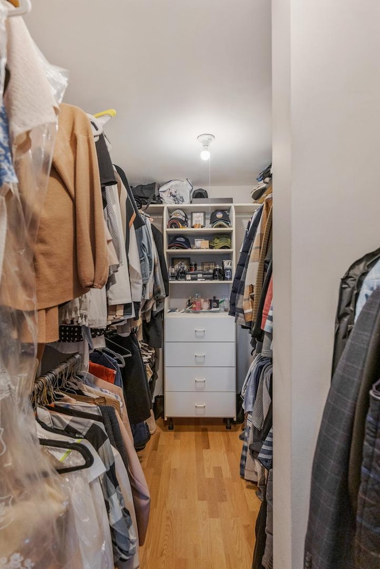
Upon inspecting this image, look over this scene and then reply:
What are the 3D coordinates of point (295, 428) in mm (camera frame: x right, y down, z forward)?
(256, 351, 738)

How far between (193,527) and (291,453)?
47.5 inches

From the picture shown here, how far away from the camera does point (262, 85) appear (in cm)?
147

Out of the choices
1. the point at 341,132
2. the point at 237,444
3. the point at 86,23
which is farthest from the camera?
the point at 237,444

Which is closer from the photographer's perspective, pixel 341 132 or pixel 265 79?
pixel 341 132

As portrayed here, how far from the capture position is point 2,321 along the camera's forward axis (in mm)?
419

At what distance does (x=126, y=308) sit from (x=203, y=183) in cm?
210

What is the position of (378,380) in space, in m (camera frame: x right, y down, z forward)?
(0.29, 0.15, 0.47)

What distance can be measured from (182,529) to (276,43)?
2088mm

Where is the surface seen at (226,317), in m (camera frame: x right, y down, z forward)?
(0.31, 0.28, 2.60)

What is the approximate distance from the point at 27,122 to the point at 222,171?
242 cm

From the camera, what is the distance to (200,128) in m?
1.89

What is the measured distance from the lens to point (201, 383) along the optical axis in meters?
2.58

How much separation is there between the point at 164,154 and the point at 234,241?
37.1 inches

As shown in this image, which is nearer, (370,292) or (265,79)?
(370,292)

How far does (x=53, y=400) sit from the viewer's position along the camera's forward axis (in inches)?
37.9

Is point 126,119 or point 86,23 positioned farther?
point 126,119

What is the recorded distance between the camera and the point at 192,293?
3068mm

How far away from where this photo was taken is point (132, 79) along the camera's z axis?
1418 mm

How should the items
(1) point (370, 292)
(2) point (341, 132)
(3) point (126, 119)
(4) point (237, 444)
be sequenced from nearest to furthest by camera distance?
1. (1) point (370, 292)
2. (2) point (341, 132)
3. (3) point (126, 119)
4. (4) point (237, 444)

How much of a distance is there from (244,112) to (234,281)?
0.97m

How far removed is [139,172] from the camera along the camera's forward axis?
2.63 m

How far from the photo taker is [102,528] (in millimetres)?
717
